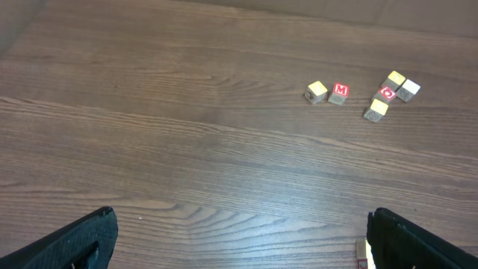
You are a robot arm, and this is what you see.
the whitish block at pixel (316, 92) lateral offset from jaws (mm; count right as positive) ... +154
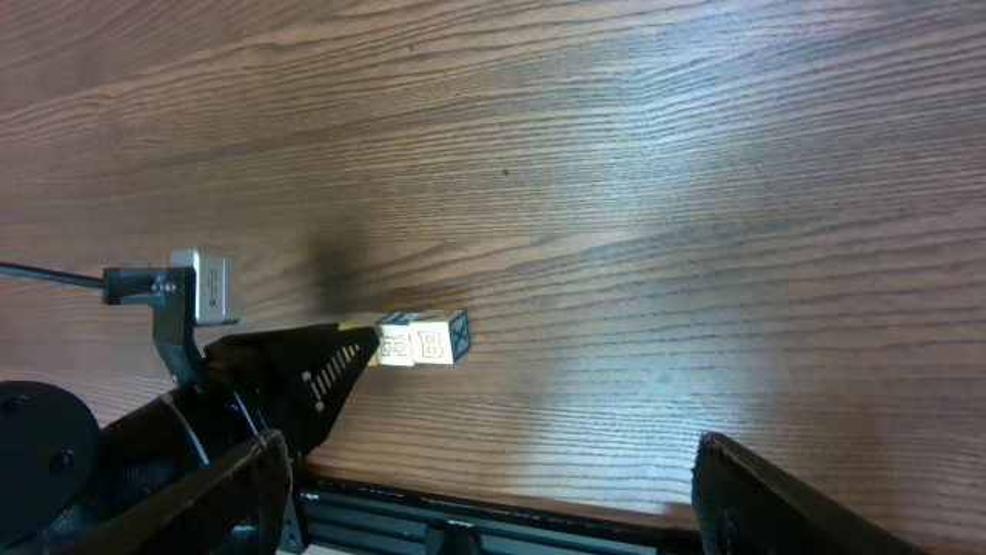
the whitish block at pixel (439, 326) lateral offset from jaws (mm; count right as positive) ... -34
